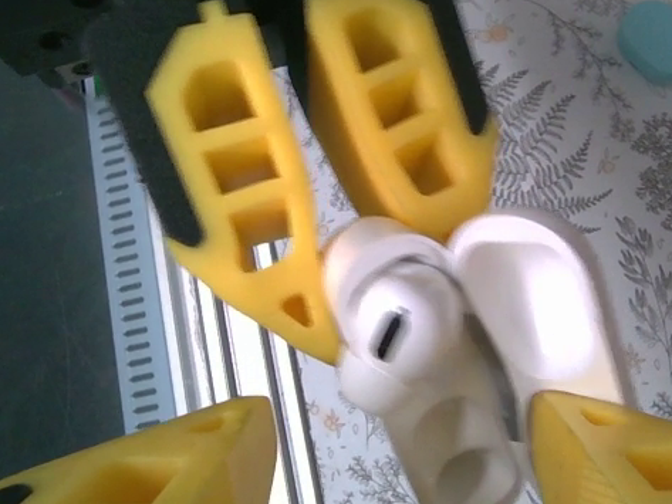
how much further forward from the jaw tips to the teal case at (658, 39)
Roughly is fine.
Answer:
I'd say 0.31 metres.
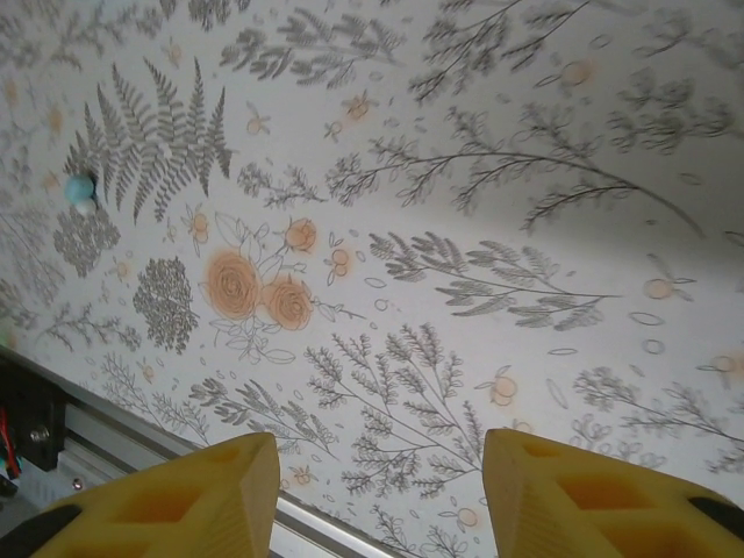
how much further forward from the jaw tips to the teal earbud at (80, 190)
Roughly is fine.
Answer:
I'd say 0.23 metres.
